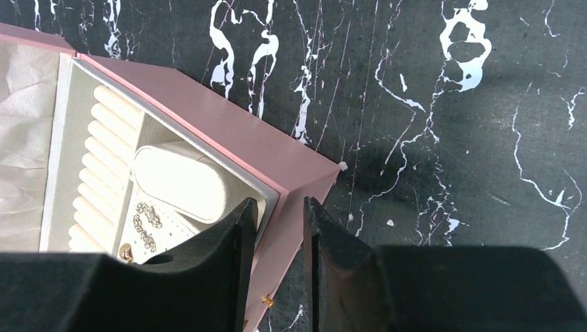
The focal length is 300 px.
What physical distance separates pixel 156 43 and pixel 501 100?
0.27m

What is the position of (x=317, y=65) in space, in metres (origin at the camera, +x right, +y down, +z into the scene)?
(0.016, -0.068, 0.206)

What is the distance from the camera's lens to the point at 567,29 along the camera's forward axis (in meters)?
0.14

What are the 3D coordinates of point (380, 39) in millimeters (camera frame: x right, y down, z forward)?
(53, -77, 185)

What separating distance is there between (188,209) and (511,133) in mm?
179

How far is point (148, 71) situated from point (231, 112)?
69 mm

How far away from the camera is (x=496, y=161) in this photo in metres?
0.17

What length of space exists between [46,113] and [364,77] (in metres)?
0.22

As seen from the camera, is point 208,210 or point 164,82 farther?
point 164,82

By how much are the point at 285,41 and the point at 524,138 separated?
15.7cm

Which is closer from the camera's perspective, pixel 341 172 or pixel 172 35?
pixel 341 172

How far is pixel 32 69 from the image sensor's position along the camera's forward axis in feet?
0.65

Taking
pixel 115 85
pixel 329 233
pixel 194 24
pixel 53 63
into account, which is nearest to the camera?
pixel 329 233

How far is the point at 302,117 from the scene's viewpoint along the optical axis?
0.710 feet

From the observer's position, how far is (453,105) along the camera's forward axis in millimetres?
172

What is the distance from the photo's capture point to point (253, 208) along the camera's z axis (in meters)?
0.14

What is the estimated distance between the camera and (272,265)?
0.19 metres

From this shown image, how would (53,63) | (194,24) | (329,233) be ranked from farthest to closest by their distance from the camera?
(194,24)
(53,63)
(329,233)

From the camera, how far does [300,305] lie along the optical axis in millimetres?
242

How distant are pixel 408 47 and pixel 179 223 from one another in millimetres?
170

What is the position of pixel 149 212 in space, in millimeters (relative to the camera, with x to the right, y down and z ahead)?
(-90, 29, 188)

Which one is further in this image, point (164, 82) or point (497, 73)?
point (164, 82)

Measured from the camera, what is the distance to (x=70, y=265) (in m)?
0.03
